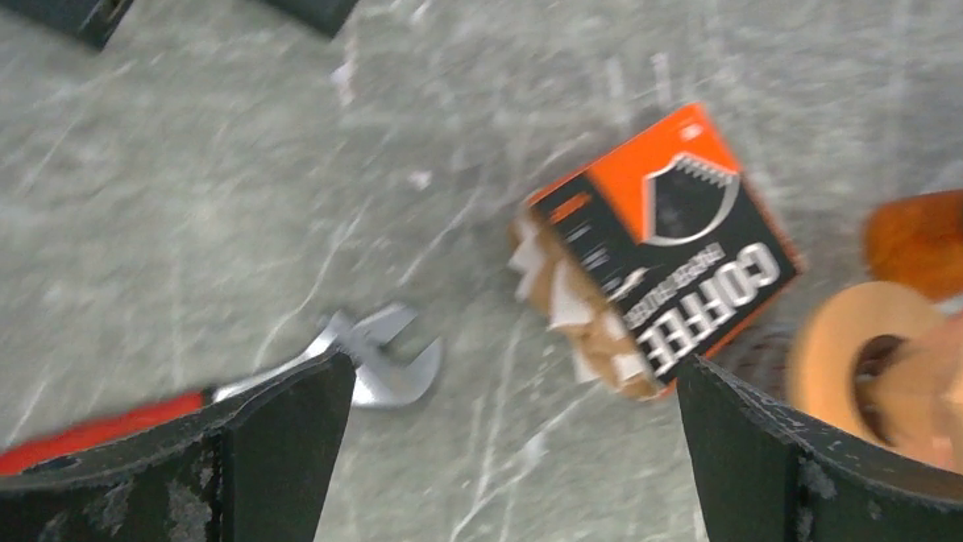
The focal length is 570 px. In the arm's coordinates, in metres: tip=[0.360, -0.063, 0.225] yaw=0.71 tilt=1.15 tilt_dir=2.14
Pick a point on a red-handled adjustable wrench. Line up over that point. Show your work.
Red-handled adjustable wrench: pixel (391, 384)
Spot straight below the gripper: (423, 401)
Error right in the image ≈ -0.020 m
Error up in the image ≈ 0.008 m
Image right, in the arm's axes = (cos(yaw), sin(yaw)) = (cos(0.71), sin(0.71)) = (0.758, 0.652)
Image up, in the arm's axes = (-sin(yaw), cos(yaw)) = (-0.652, 0.758)
Move = error right × image right + error up × image up = -0.020 × (0.758, 0.652) + 0.008 × (-0.652, 0.758) = (-0.020, -0.007) m
Target = tip + move = (0.360, -0.063) + (-0.020, -0.007) = (0.340, -0.070) m
Length of the move = √((-0.020)² + (-0.007)²) = 0.021 m
Already lined up (within 0.02 m)? 0.021 ≥ 0.02, so no
